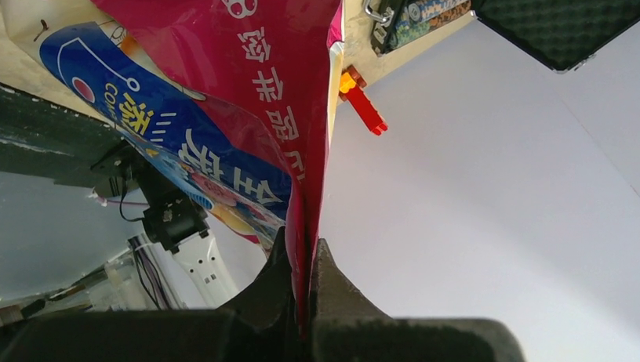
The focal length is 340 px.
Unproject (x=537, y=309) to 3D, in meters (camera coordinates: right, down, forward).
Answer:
(0.482, 0.284, 0.723)

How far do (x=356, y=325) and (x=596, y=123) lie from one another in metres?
0.92

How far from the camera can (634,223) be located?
28.00 inches

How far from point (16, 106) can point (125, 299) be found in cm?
75.5

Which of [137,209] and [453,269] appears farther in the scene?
[453,269]

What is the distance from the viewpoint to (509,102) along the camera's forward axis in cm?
78.1

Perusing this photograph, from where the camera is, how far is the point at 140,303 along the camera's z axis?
92.3 cm

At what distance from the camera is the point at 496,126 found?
77.9 cm

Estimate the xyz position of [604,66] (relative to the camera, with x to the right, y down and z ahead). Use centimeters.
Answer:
(54.9, -22.0, 63.0)

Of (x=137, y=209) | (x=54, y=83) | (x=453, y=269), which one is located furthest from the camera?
(x=453, y=269)

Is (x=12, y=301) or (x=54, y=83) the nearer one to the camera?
(x=54, y=83)

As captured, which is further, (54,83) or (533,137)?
(533,137)

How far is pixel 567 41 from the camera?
22.17 inches

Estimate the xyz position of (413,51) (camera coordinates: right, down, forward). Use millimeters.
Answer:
(213, -295, 760)

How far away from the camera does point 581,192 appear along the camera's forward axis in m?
0.73

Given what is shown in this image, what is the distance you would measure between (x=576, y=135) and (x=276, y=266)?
894mm

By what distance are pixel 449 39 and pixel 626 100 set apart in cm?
38.4

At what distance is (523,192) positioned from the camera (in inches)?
29.70

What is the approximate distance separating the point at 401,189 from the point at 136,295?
75.8cm

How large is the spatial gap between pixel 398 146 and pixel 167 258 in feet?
2.05

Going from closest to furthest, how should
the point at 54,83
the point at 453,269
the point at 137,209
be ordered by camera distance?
the point at 54,83 < the point at 137,209 < the point at 453,269

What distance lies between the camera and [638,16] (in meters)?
0.47

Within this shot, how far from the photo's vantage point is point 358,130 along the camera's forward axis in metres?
0.83
